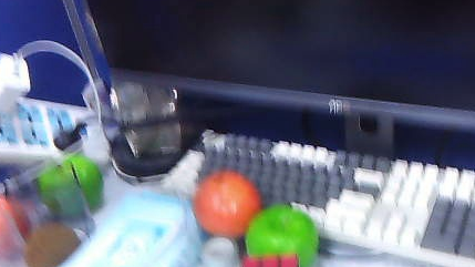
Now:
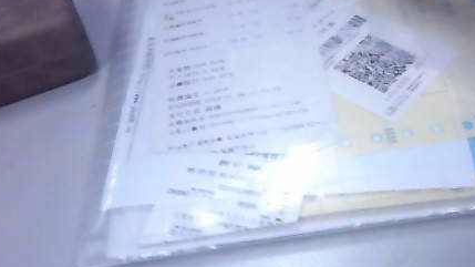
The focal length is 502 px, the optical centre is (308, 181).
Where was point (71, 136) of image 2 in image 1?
out of view
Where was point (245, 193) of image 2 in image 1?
out of view
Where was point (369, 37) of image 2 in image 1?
out of view
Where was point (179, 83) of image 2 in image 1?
out of view
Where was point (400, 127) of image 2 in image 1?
out of view
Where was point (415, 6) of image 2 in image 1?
out of view
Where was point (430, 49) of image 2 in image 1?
out of view
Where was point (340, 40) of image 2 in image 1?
out of view
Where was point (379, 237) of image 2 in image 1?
out of view
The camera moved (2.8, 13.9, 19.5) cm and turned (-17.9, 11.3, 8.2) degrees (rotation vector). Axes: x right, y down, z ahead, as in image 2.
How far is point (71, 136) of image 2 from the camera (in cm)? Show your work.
Match in image 1: out of view, so can't triangulate
Depth ≈ 23.1 cm
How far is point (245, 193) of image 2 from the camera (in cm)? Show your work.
Match in image 1: out of view, so can't triangulate
Depth ≈ 20.1 cm
